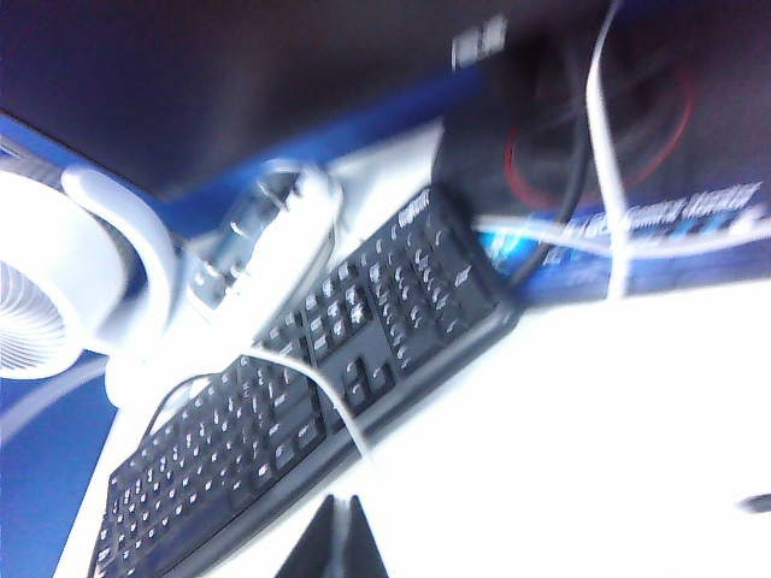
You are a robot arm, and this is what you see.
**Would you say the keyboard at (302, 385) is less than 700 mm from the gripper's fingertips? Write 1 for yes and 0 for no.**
1

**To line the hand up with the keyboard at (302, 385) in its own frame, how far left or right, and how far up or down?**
62 mm to the left; 192 mm down

